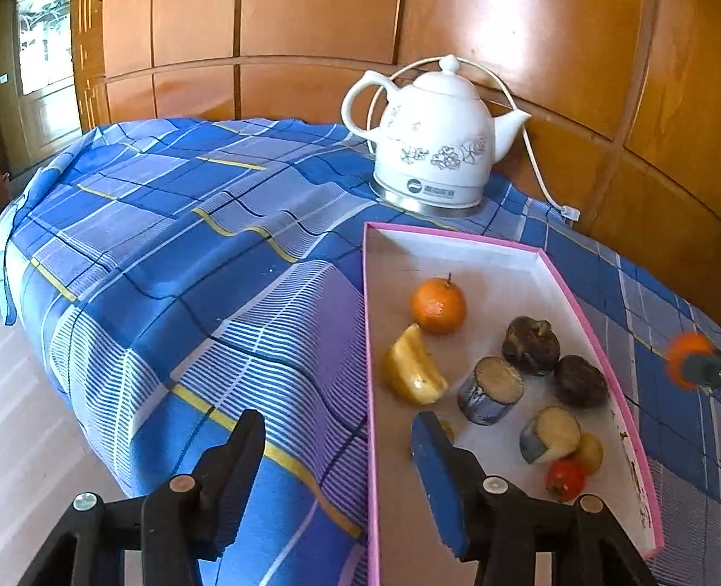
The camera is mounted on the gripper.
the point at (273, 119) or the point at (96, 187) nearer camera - the point at (96, 187)
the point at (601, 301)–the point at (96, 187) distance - 73.1 cm
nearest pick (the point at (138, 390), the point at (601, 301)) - the point at (138, 390)
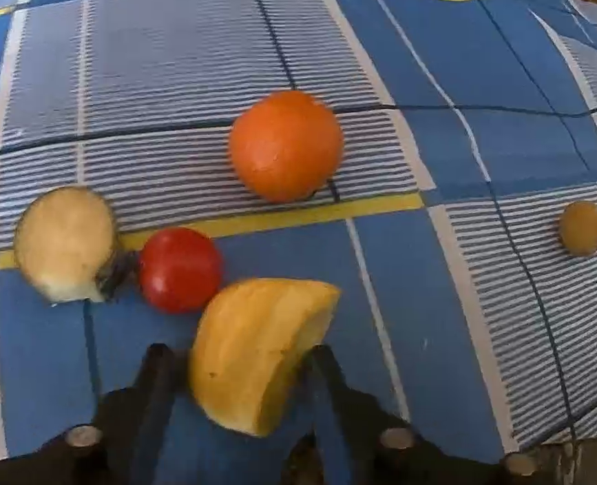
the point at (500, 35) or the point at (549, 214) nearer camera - the point at (549, 214)
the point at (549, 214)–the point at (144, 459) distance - 19.8 cm
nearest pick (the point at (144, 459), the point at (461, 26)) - the point at (144, 459)
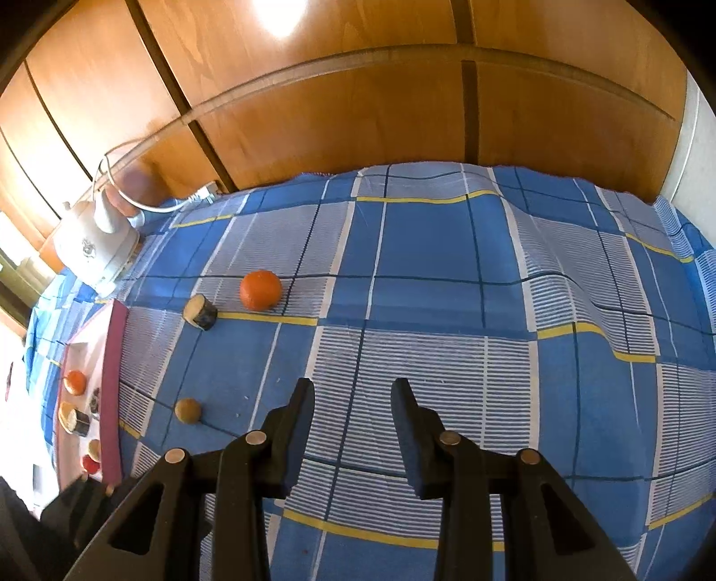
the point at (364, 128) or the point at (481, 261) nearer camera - the point at (481, 261)
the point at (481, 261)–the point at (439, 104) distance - 20.5 cm
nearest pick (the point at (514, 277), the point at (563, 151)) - the point at (514, 277)
